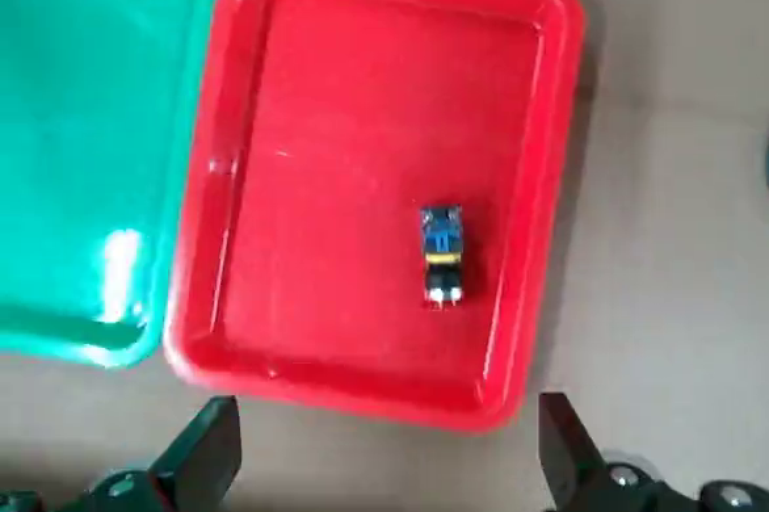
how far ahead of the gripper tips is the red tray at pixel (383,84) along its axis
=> Estimated 25.1 cm.
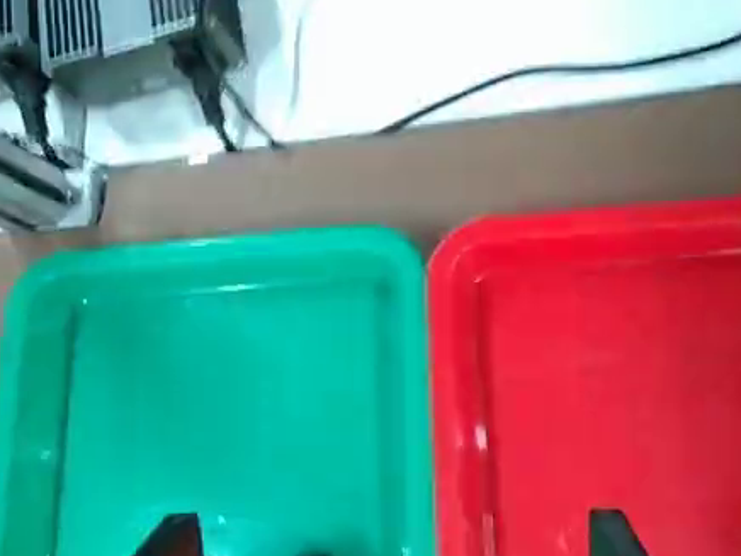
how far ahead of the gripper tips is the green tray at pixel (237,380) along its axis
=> Estimated 24.2 cm.
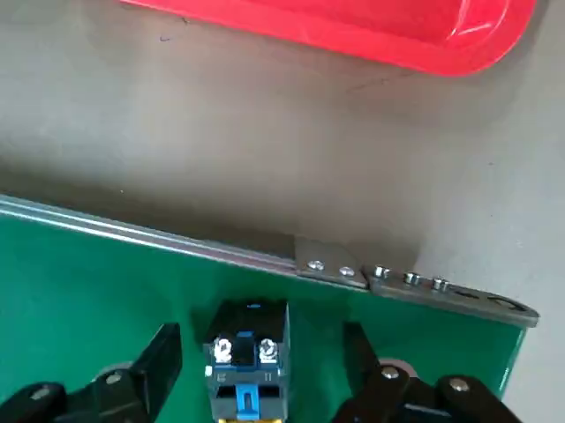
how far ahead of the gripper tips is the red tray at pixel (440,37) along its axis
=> Estimated 5.8 cm.
